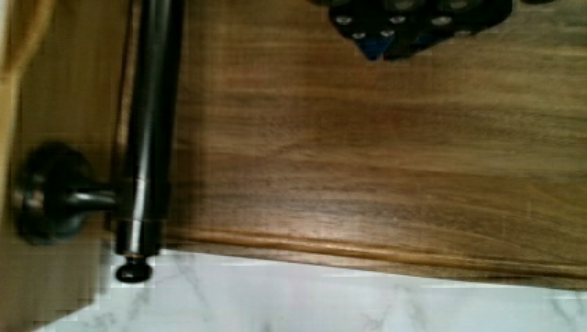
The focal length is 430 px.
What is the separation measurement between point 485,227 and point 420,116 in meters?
0.079

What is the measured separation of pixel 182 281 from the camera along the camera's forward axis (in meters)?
0.282

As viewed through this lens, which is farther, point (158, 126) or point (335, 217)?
point (335, 217)

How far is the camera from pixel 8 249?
7.32 inches

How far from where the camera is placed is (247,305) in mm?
278

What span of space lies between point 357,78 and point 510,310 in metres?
0.174

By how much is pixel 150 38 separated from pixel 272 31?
0.094m

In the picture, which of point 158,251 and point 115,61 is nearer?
point 158,251

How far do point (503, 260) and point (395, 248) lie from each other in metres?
0.065

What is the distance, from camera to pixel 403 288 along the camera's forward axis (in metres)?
0.272

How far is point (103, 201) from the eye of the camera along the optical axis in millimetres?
205

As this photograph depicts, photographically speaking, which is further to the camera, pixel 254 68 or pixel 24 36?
pixel 254 68

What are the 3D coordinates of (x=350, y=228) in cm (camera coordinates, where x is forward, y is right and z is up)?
(26.8, 3.2, -4.2)

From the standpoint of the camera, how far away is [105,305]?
11.14 inches

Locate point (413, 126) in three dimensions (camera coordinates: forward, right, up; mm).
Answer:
(272, 72, 22)

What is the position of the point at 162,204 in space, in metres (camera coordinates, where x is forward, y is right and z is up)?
(0.207, -0.067, -0.021)

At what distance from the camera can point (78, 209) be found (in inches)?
8.02

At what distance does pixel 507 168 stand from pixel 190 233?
203mm

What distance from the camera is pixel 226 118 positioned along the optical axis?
280 mm

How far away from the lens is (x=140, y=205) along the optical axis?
7.98 inches

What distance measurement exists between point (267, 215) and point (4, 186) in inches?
5.53
